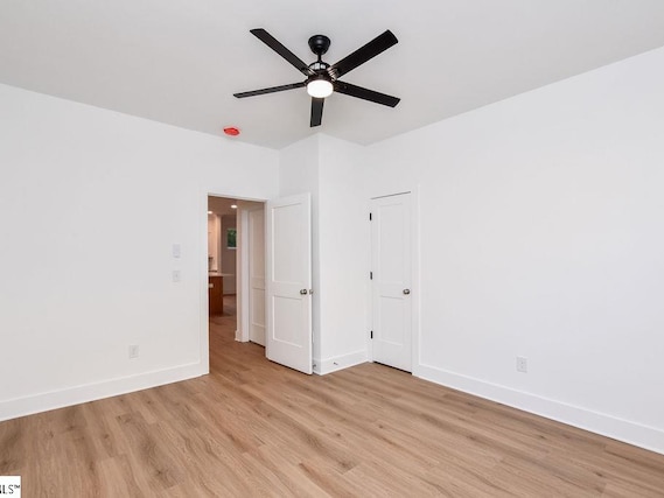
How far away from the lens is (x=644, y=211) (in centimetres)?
244

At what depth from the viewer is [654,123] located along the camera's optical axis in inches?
94.9

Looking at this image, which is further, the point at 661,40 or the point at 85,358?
the point at 85,358

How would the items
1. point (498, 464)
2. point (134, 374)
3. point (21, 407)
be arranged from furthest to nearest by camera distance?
point (134, 374) → point (21, 407) → point (498, 464)

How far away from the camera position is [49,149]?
2.98 metres

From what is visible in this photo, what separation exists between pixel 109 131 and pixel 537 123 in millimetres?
3861

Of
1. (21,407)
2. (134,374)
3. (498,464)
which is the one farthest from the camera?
(134,374)

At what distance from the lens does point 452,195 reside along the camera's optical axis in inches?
138

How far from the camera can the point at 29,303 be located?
9.40ft

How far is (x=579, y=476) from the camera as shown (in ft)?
6.87

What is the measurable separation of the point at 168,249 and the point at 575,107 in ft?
12.7

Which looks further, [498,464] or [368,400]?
[368,400]

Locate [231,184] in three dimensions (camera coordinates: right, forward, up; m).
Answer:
(-1.19, 4.09, 0.76)

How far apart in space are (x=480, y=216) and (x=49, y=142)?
12.9ft

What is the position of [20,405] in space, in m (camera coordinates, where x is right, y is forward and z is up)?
(-2.55, 2.79, -1.28)

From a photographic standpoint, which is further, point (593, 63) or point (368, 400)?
point (368, 400)

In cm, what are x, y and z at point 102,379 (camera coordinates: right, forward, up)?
(-214, 319, -122)

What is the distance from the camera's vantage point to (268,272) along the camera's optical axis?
437 cm

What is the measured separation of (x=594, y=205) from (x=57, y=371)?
4605mm

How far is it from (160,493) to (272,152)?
145 inches

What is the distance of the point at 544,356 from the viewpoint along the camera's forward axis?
2.88 m

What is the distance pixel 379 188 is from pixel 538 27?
226 cm

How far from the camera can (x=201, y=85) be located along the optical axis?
2.80 metres
